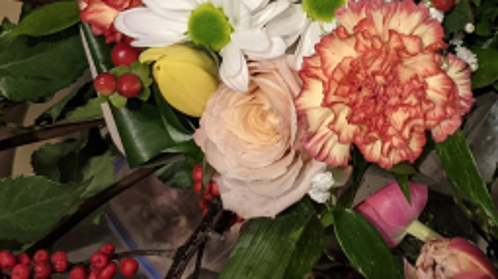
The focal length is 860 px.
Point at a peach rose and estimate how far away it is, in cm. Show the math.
Location: (258, 143)
Edges: (254, 61), (260, 215)
Apparent size = √((260 - 254)² + (215 - 61)²) = 154 px
Physical size ≈ 6.3 cm
Depth = focal length × physical size / apparent size = 860 × 6.3 / 154 = 35.2 cm
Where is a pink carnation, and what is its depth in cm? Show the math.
Location: (381, 84)
Edges: (303, 145), (444, 38)
Apparent size = √((444 - 303)² + (145 - 38)²) = 177 px
Physical size ≈ 6.9 cm
Depth = focal length × physical size / apparent size = 860 × 6.9 / 177 = 33.5 cm
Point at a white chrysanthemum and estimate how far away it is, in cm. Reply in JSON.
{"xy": [207, 12], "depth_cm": 34.6}
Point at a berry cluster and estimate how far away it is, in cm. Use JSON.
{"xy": [20, 270], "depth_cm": 38.6}
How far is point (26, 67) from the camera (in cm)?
43.0
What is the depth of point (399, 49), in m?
0.331
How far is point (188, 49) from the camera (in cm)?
35.6
